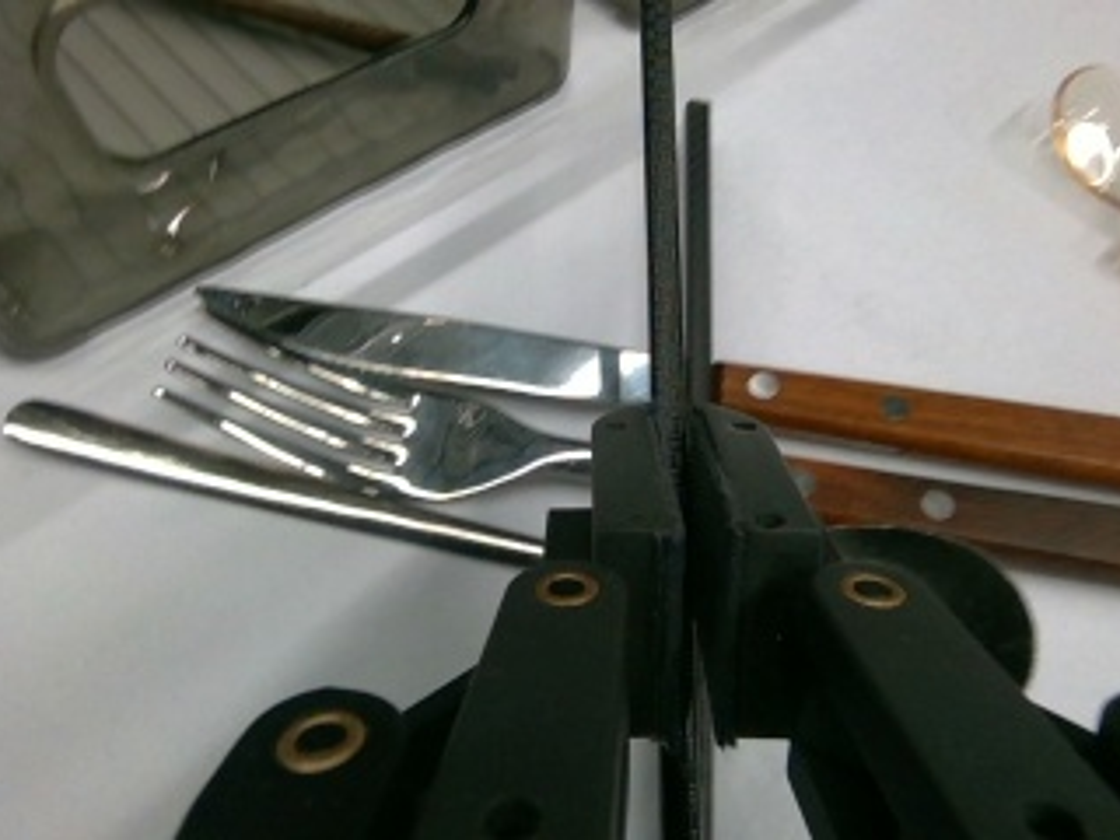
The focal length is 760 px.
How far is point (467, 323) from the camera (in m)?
0.160
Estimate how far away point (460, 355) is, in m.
0.157
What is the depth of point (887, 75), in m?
0.226
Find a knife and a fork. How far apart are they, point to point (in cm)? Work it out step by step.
Knife: at (1104, 449), depth ≈ 15.4 cm
Fork: at (421, 446), depth ≈ 14.8 cm
Offset across the image ≈ 13.7 cm
Depth offset = 15.4 − 14.8 = 0.6 cm
Total distance = √(offset across the image² + depth offset²) = √(13.7² + 0.6²) = 13.7 cm
